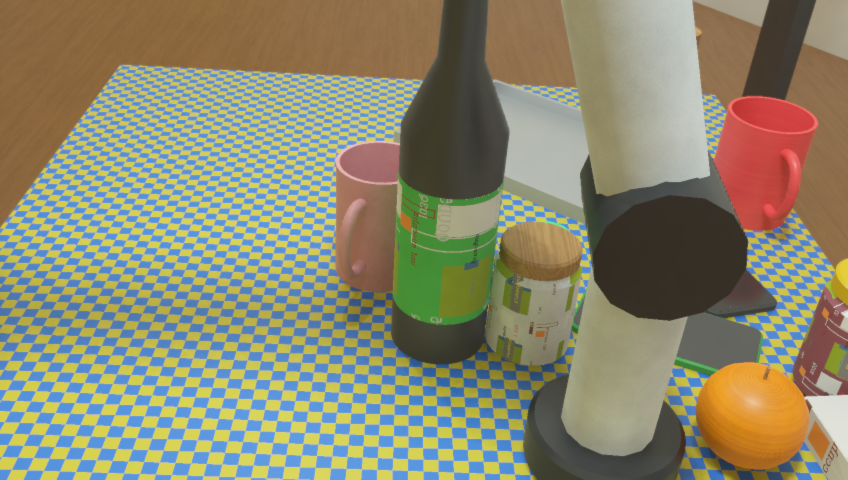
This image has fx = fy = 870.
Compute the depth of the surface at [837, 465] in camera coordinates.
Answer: 587mm.
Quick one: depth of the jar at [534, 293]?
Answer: 632mm.
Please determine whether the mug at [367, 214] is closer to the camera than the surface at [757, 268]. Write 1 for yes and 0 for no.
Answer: 1
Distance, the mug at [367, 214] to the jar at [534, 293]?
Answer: 157mm.
